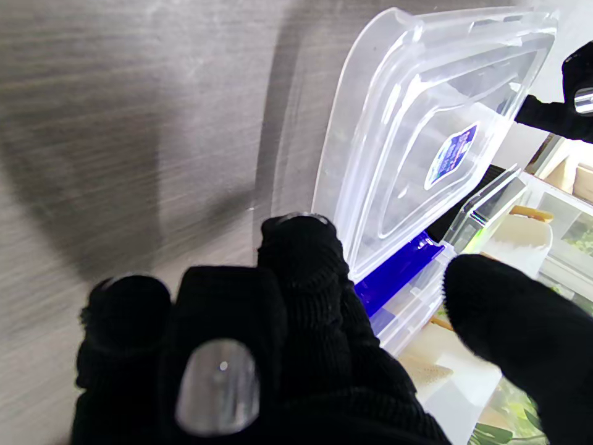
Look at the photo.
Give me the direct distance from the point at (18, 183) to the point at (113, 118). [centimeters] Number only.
2.8
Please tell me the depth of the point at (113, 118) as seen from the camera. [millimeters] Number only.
88
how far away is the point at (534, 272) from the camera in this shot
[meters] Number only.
0.864
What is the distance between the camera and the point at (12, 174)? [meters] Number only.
0.078
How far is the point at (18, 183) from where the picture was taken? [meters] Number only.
0.080
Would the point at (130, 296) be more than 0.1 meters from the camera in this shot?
nope
